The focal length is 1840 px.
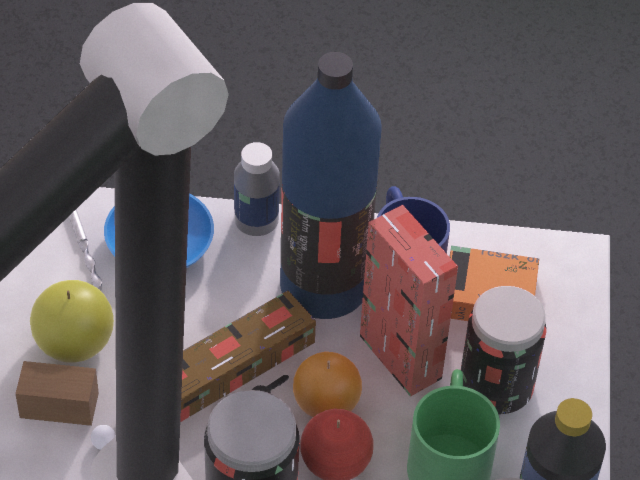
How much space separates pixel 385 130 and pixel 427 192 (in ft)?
0.441

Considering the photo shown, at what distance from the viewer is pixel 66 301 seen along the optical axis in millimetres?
1707

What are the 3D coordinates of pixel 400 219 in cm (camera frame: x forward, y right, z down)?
(164.5, 7.2, -1.8)

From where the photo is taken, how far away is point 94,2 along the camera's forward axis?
2.923 m

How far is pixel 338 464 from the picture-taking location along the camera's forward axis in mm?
1637

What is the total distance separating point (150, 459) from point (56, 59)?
148.9cm

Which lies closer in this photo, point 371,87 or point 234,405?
point 234,405

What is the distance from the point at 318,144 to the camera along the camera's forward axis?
1606 mm

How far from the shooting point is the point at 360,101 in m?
1.606

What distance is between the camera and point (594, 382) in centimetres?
175.5

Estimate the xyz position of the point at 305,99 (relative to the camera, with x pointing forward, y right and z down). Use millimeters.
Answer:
(1608, -13, -123)

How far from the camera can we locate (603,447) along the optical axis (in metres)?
1.580

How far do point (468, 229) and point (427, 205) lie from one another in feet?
0.324

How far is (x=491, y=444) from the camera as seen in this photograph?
5.292 ft

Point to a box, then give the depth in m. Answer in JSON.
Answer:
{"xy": [244, 351], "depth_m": 1.720}

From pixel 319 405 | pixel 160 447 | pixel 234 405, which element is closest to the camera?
pixel 160 447

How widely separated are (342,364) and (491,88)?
1.218m

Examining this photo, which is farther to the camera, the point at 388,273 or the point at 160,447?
the point at 388,273
